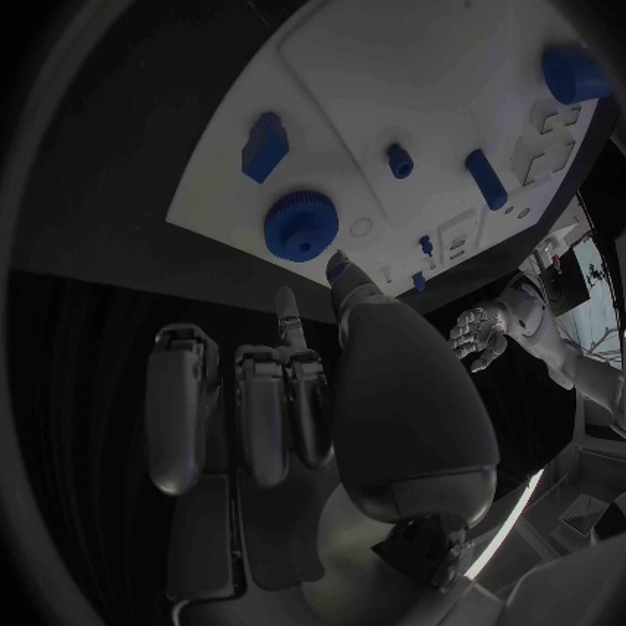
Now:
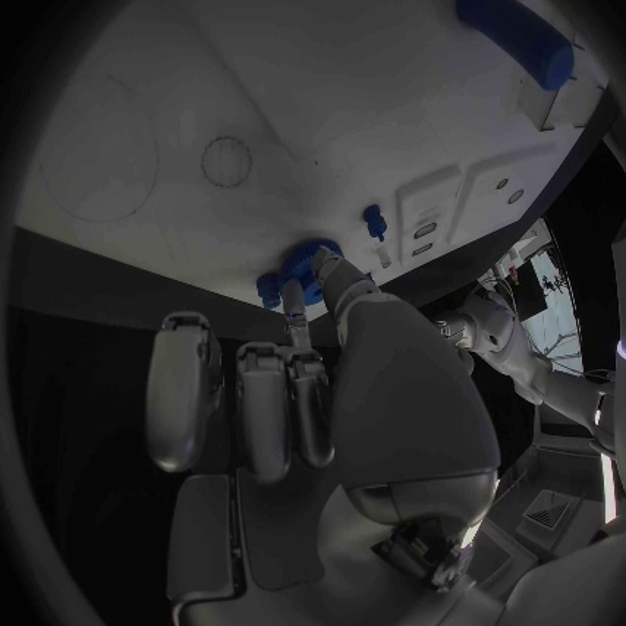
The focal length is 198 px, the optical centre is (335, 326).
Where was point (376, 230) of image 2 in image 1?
[426, 250]
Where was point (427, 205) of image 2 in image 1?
[457, 232]
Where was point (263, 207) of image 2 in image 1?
[369, 243]
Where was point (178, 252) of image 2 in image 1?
[318, 264]
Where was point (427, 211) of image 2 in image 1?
[457, 235]
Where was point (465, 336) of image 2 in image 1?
[500, 321]
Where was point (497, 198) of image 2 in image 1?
[508, 217]
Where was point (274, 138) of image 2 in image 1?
[383, 216]
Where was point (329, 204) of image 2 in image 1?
[401, 238]
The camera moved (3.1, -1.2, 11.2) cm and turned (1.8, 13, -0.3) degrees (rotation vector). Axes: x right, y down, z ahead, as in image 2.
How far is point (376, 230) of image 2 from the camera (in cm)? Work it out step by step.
In image 1: (426, 250)
Lens distortion: too large to triangulate
Estimated depth ≈ 13.4 cm
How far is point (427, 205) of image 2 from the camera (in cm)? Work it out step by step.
In image 1: (457, 232)
Lens distortion: too large to triangulate
Estimated depth ≈ 13.7 cm
